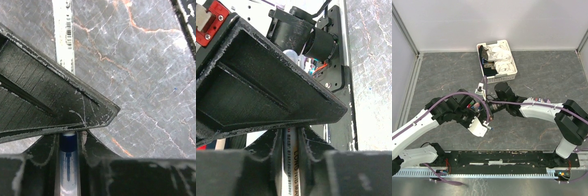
Tell me if the spot at pixel x=130, y=37 is nearer to the camera than 60cm.
[a] Yes [b] No
Answer:
[a] Yes
whats closer to the camera the spot at pixel x=154, y=93 or the spot at pixel x=178, y=39
[a] the spot at pixel x=178, y=39 [b] the spot at pixel x=154, y=93
Answer:
[a] the spot at pixel x=178, y=39
please estimate depth for the spot at pixel x=25, y=14
[a] 58.6cm [b] 27.8cm [c] 13.2cm [d] 6.3cm
Answer:
[b] 27.8cm
Could you figure out which of the spot at pixel x=32, y=58 and the spot at pixel x=114, y=15 is farther away?
[a] the spot at pixel x=114, y=15 [b] the spot at pixel x=32, y=58
Answer:
[a] the spot at pixel x=114, y=15
